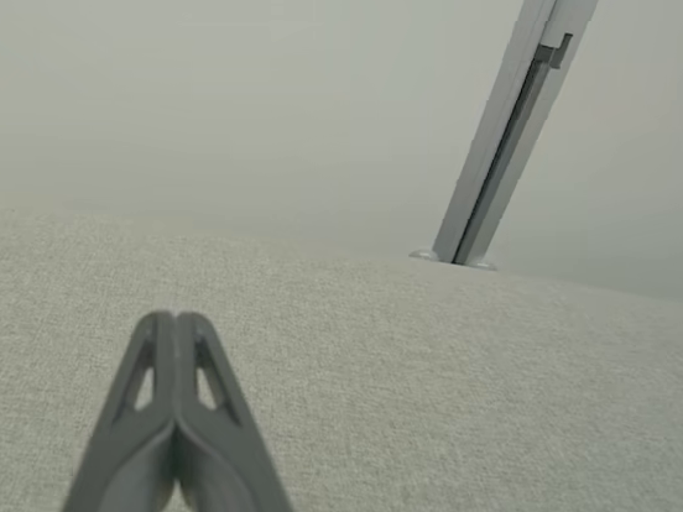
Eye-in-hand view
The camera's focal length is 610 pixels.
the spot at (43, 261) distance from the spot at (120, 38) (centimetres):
39.6
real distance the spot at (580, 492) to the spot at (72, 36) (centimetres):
64.1
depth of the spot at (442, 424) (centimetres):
29.5
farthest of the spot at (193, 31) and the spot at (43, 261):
spot at (193, 31)
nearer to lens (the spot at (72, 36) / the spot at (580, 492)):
spot at (580, 492)
